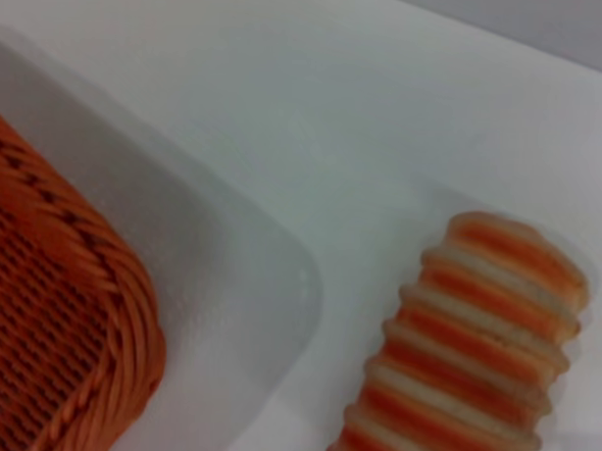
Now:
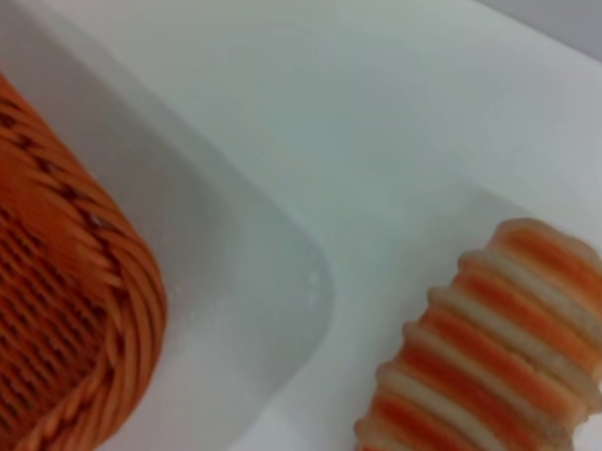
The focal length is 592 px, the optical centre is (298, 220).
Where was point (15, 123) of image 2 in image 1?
[22, 164]
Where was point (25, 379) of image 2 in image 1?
[56, 390]
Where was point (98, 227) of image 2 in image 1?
[95, 244]
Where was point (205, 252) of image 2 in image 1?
[205, 261]
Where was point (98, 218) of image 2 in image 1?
[95, 236]
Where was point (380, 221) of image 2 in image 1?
[358, 217]
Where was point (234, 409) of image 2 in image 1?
[241, 399]
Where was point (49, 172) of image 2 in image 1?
[53, 202]
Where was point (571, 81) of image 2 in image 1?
[521, 72]
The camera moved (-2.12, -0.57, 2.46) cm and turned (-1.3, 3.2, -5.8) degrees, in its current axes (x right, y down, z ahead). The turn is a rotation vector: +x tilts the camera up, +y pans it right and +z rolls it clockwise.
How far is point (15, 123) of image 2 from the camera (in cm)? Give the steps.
Match in image 1: (22, 164)
Lens distortion: small
Without the rotation = (22, 164) rotated by (1.3, -3.2, 5.8) degrees = (-12, 118)
Disparity in x = -12 - 15 = -27 px
Pixels from centre = -12 - 298 = -310 px
Depth = (focal length * move right - pixels from centre * move ahead) / disparity = (592 * (-2.12) - (-310) * 2.46) / (-27) = (-1255.04 - (-762.6)) / (-27) = -492.44 / (-27) = 18.2 cm
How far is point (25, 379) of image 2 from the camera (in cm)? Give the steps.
Match in image 1: (56, 390)
Lens distortion: small
Without the rotation = (56, 390) rotated by (1.3, -3.2, 5.8) degrees = (2, 352)
Disparity in y = 352 - 379 = -27 px
Pixels from centre = 352 - 220 = 132 px
Depth = (focal length * move down - pixels from centre * move ahead) / disparity = (592 * (-0.57) - 132 * 2.46) / (-27) = (-337.44 - 324.72) / (-27) = -662.16 / (-27) = 24.5 cm
